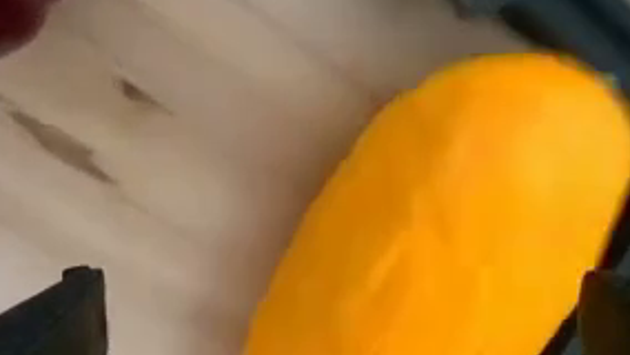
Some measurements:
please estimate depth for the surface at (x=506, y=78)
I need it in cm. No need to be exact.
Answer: 15
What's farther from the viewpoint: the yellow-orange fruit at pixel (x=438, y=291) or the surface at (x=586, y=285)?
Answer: yellow-orange fruit at pixel (x=438, y=291)
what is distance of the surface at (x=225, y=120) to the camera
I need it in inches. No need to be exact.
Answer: 7
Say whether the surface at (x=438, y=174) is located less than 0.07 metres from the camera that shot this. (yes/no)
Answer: No.
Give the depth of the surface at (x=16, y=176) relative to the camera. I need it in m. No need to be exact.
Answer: 0.16
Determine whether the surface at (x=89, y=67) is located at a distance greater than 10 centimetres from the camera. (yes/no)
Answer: Yes.
